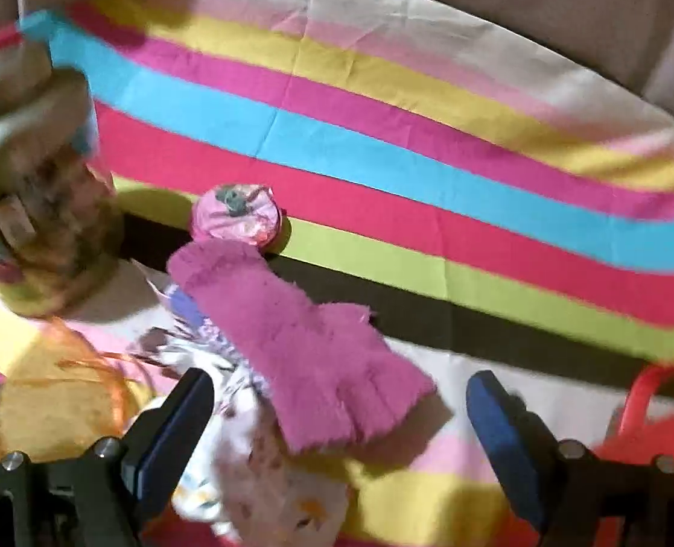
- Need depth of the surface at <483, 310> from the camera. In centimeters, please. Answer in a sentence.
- The surface at <483, 310> sits 26.7 centimeters from the camera.
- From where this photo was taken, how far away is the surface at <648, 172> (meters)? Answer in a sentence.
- Relative to the camera, the surface at <648, 172> sits at a depth of 0.319 meters.
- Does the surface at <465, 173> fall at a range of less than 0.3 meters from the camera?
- no
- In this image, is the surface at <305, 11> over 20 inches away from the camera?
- no
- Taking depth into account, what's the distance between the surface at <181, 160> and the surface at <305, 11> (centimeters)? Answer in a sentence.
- The distance of the surface at <181, 160> from the surface at <305, 11> is about 20.2 centimeters.
